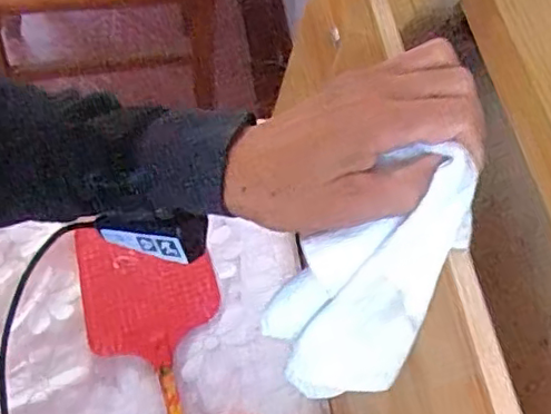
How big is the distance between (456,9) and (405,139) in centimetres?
19.3

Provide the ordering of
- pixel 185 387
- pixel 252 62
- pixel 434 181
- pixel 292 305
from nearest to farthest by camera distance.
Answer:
pixel 434 181
pixel 292 305
pixel 185 387
pixel 252 62

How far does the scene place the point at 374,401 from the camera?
1.680ft

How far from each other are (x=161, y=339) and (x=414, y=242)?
342 millimetres

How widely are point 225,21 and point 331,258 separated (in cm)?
113.5

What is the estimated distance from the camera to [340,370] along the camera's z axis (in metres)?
0.361

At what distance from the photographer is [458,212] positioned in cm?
32.2

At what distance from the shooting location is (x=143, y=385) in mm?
591

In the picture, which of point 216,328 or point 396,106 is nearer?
point 396,106

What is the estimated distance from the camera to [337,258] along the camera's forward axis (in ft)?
1.155

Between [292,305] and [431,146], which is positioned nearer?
[431,146]

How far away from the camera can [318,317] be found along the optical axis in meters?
0.365

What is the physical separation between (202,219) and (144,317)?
0.755ft

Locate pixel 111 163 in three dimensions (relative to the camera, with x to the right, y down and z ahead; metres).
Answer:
(-0.093, -0.025, 0.380)

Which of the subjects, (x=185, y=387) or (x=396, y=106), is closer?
(x=396, y=106)

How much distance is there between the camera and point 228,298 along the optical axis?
61.7cm

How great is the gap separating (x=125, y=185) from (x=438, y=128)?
0.182 m

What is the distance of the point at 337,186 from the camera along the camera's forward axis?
334mm

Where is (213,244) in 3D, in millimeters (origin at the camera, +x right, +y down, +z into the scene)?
(-60, 36, 643)

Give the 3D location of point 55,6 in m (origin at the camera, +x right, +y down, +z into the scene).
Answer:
(-0.321, -0.293, 0.968)

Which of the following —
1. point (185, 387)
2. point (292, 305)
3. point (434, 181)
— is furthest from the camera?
point (185, 387)

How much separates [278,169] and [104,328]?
340 millimetres

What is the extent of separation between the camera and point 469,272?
1.090 feet
